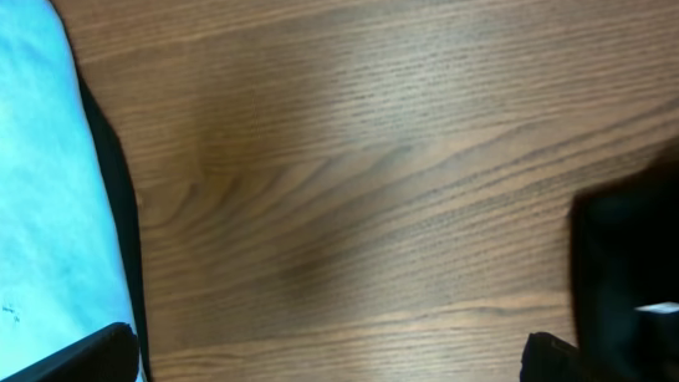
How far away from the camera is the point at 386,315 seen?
0.961 ft

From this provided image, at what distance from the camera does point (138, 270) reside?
0.28m

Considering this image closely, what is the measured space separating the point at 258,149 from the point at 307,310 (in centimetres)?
12.0

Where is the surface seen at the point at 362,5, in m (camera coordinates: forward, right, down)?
(0.256, 0.014, -0.116)

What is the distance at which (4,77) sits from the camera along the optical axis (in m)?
0.23

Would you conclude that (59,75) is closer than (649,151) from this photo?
Yes

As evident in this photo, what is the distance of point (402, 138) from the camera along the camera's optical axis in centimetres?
27.1

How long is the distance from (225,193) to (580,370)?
23.8 cm

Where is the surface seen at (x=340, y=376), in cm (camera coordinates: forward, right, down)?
(30.2, 0.0, 14.1)

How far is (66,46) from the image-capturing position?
248mm

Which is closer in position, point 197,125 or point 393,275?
point 197,125

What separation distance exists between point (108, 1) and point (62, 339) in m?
0.23

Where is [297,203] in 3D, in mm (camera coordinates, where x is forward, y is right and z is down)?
(277, -29, 9)

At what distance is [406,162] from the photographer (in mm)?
273

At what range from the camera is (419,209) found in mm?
279

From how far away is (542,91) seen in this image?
26.6cm

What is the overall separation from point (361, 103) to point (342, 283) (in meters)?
0.12

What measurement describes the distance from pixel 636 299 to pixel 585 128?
130 mm

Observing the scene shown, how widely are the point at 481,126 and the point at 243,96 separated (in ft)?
0.52

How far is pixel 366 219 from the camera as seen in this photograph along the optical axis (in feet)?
0.92
